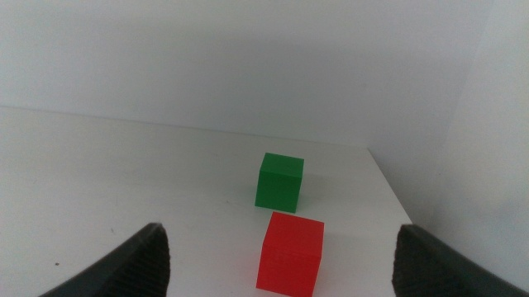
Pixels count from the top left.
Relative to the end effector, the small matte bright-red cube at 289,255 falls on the right.
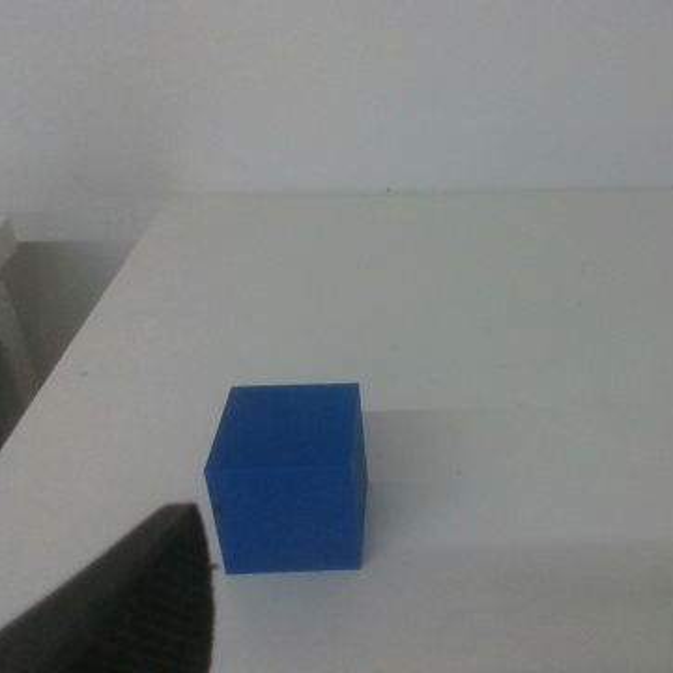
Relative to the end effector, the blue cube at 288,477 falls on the left.
